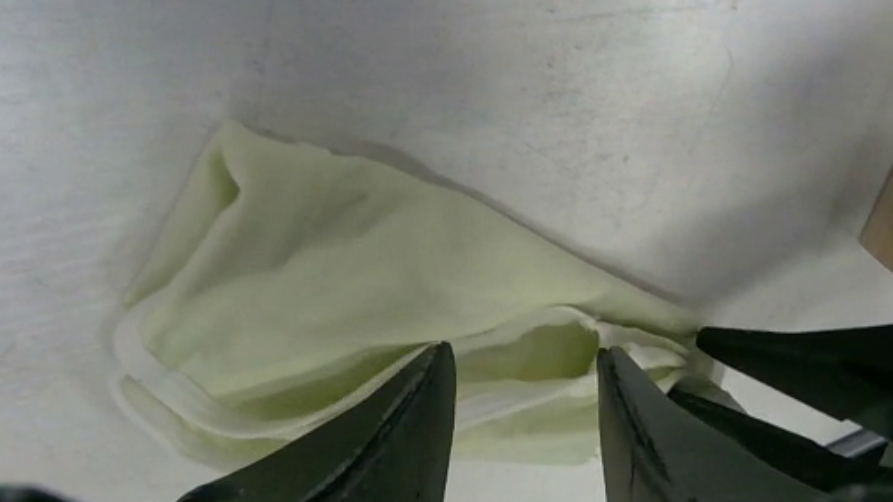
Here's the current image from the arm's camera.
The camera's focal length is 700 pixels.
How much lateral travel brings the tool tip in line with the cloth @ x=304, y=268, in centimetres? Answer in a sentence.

I'd say 6 centimetres to the left.

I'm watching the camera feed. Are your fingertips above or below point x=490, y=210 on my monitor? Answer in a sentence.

In the picture, the fingertips are below point x=490, y=210.

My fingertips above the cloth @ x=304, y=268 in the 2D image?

No.

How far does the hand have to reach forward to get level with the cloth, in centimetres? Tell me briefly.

About 3 centimetres.

